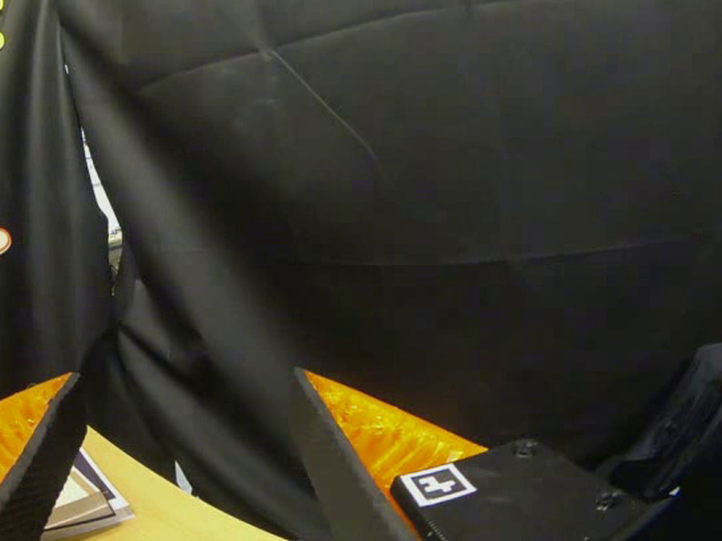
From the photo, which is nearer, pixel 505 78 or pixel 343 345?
pixel 505 78

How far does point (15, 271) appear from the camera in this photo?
0.654 metres

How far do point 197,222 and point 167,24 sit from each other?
42.8 cm

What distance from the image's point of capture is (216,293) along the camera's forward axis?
0.715 metres

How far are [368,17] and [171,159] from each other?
1.481 ft

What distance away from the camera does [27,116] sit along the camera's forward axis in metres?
0.666

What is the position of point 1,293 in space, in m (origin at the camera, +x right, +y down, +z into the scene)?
(-0.698, 0.088, 0.620)

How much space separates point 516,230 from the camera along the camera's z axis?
20.63 inches

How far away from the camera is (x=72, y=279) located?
0.768 meters

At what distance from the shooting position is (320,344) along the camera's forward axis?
2.235 ft

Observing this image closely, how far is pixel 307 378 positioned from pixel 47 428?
89 millimetres

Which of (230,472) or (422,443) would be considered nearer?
(422,443)

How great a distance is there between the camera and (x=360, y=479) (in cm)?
9.2

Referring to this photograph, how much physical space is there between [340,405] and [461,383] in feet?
1.714

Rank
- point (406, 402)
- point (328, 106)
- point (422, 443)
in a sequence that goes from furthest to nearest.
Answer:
point (406, 402) > point (328, 106) > point (422, 443)

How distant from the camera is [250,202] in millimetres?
636

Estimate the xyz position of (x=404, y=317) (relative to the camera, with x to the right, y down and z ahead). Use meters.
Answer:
(0.065, 0.076, 0.609)

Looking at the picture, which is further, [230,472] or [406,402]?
[230,472]

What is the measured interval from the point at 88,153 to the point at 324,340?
722 mm

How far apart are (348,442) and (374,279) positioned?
49.8cm

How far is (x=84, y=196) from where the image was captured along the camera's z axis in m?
0.785

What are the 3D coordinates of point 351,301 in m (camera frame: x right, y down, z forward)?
(-0.013, 0.052, 0.631)

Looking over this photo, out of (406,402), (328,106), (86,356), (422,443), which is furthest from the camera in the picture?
(86,356)
